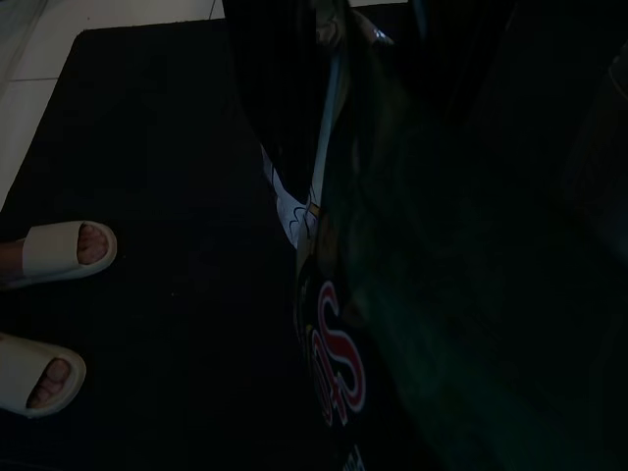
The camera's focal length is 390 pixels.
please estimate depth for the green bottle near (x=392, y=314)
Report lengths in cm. Approx. 7.6 cm
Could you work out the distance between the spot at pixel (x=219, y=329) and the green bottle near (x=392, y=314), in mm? Approx. 494 mm
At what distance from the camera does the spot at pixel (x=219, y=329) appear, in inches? Approx. 21.1 in
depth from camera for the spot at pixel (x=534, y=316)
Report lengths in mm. Approx. 60 mm
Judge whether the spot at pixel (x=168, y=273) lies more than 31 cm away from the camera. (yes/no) Yes
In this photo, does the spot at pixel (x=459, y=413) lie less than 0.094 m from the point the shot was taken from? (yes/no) Yes
